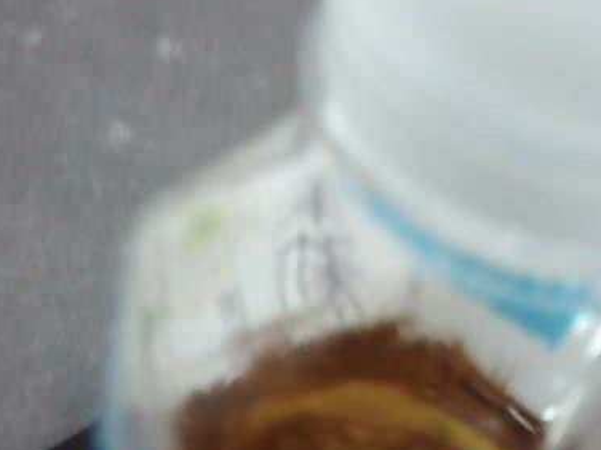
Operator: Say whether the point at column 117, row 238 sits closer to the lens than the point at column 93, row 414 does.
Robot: no
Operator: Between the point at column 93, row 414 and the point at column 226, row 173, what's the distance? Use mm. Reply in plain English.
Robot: 126 millimetres
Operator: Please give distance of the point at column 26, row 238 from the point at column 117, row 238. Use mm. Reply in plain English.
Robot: My estimate is 33 millimetres.
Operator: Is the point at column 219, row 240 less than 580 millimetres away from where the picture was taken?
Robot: yes
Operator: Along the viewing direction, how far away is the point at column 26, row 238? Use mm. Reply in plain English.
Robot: That's 295 millimetres.
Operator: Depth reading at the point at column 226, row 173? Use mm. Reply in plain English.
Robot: About 332 millimetres.
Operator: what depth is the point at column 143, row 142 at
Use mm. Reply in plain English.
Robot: It's roughly 342 millimetres from the lens.
